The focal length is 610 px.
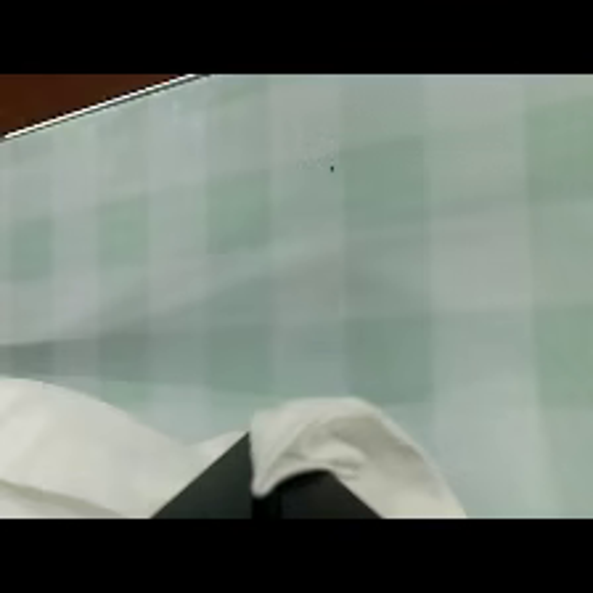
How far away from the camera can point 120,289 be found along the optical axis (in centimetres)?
35.7

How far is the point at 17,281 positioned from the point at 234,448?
0.918 ft

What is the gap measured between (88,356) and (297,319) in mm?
142

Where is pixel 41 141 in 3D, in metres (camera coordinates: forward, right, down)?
(0.396, -0.141, -0.122)

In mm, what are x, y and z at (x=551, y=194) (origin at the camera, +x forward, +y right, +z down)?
(242, 117, -54)

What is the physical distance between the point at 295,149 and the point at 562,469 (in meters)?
0.187

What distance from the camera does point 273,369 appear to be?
303 mm

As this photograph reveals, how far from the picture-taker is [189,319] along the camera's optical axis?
0.330m

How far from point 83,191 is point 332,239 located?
171mm

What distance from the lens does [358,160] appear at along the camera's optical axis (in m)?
0.284

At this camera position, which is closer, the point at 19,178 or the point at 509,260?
the point at 509,260

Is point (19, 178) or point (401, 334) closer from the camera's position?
point (401, 334)

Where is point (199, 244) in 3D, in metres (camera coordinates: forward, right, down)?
(0.329, -0.031, -0.046)

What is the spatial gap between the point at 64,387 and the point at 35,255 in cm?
8.9

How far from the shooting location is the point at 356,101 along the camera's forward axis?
0.940 ft

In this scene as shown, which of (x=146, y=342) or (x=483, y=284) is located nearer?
(x=483, y=284)

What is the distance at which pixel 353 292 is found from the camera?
28.3cm

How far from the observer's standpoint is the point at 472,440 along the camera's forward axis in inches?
9.96

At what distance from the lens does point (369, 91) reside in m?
0.284

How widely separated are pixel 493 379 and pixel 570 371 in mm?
28

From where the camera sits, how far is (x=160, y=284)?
341 mm
